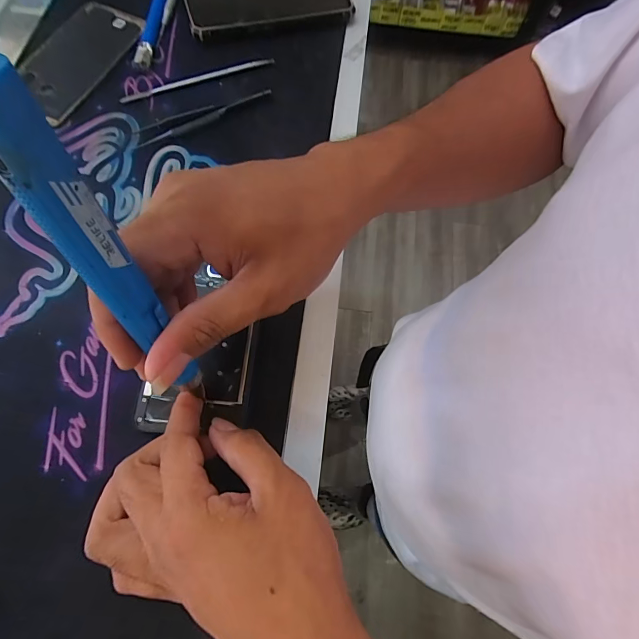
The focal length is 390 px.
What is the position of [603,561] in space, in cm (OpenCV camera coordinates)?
(10.3, 8.8, 14.2)

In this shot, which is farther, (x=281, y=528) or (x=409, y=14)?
(x=409, y=14)

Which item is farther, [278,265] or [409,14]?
[409,14]

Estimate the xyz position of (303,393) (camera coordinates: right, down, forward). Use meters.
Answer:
(-0.011, 0.052, 0.278)

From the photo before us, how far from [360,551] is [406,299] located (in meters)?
0.83

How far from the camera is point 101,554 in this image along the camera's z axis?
19.8 centimetres

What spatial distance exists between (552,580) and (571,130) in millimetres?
275

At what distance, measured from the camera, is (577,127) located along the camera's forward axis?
0.27 meters

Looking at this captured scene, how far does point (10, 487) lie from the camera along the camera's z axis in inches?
9.64

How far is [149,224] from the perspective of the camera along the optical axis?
0.16 meters

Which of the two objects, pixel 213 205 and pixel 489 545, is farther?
pixel 489 545

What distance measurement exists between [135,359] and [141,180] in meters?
0.21

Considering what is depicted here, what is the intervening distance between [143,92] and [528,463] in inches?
16.41

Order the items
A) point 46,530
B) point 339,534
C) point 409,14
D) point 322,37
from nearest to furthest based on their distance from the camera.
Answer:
point 46,530 < point 322,37 < point 339,534 < point 409,14

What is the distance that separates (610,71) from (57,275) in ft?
1.28

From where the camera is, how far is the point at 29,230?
309mm

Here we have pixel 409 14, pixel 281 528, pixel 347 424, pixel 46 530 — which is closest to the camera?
pixel 281 528

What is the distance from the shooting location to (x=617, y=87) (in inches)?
9.12

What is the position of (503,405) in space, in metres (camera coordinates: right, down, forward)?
(0.097, 0.045, 0.208)

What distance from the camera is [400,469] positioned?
0.31 metres

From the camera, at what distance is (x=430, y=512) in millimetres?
263

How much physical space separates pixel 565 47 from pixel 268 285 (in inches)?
10.28

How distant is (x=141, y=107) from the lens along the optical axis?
35.6cm
